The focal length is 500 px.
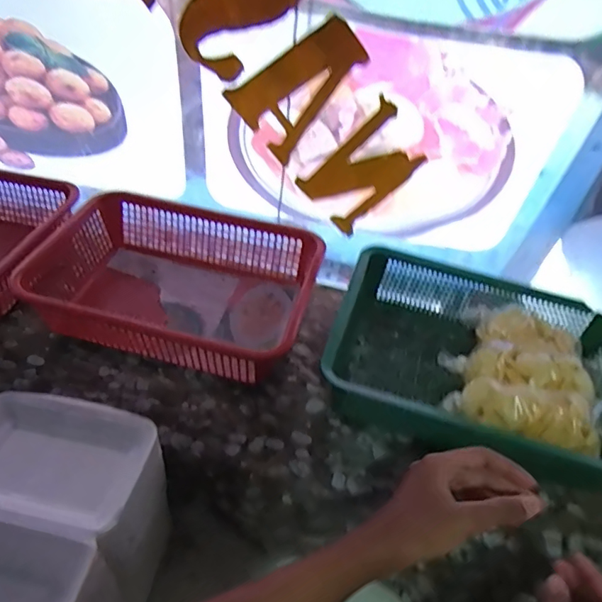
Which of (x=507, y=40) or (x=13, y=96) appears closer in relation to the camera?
(x=507, y=40)

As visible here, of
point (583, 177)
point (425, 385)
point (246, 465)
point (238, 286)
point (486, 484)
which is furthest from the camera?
point (583, 177)

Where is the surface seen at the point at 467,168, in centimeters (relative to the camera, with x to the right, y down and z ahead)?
(25.7, -20.1, 85.3)

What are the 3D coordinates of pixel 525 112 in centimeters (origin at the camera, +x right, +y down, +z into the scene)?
(31.0, -25.6, 77.8)

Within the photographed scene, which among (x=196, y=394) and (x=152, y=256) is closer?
(x=196, y=394)

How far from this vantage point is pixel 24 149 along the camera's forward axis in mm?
936

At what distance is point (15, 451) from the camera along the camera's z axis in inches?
18.90

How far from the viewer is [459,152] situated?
0.835 meters

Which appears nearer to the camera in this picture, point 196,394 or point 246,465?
point 246,465

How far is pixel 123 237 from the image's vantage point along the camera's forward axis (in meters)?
0.778

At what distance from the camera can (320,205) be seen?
99.3 cm

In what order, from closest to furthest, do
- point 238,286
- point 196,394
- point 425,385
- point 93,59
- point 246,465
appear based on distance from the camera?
1. point 246,465
2. point 196,394
3. point 425,385
4. point 238,286
5. point 93,59

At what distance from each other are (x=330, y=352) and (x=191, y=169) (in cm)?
54.9

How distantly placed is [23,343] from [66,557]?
31.5 cm

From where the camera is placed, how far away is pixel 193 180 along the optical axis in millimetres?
959

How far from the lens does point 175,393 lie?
58.1 centimetres

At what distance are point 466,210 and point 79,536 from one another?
77.7 cm

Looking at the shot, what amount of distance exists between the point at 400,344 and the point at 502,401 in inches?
6.78

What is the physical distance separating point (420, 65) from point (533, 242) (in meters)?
0.375

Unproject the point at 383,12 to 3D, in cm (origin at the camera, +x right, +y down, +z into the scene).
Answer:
(10.0, -36.0, 70.8)

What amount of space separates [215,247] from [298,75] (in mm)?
259

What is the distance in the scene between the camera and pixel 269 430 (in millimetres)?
564

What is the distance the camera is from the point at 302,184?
68.0 cm
